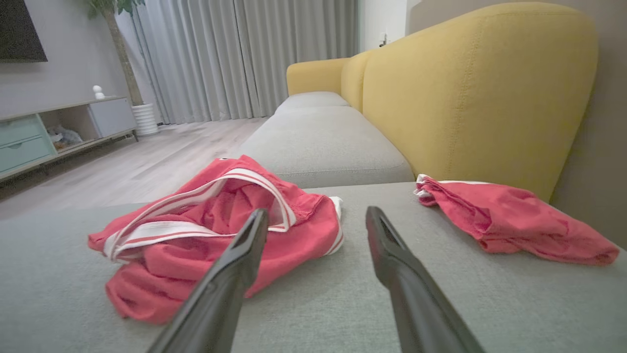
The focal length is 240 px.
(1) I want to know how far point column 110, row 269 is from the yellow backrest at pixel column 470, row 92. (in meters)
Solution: 0.659
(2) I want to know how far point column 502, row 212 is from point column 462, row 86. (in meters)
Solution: 0.341
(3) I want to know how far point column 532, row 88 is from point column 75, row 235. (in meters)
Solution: 0.839
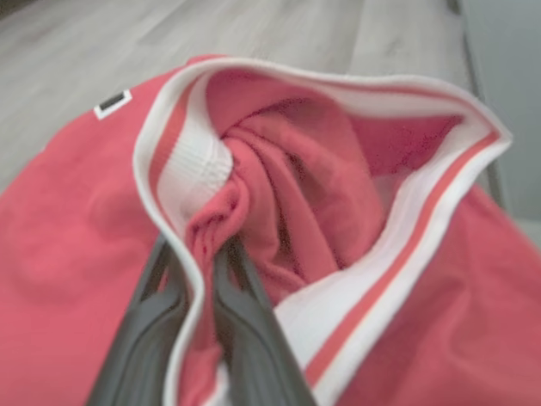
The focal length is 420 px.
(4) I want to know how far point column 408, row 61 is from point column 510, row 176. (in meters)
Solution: 0.758
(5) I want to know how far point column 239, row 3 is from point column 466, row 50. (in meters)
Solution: 0.865
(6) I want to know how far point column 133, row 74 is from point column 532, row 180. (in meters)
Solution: 1.071
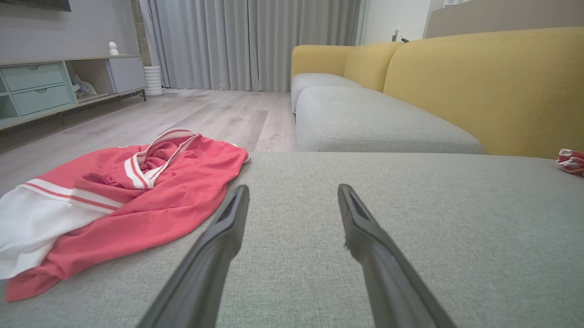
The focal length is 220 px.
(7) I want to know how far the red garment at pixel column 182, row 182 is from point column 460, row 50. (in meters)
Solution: 1.129
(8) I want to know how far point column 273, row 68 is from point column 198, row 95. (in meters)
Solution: 1.219
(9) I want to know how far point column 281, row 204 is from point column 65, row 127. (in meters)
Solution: 2.299
